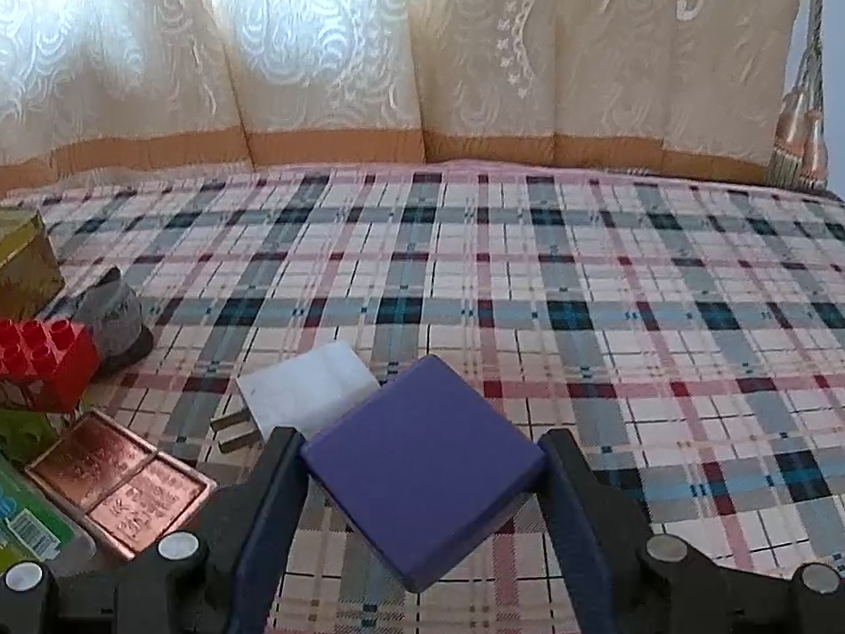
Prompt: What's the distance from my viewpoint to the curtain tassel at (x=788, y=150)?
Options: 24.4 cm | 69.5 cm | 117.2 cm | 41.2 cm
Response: 41.2 cm

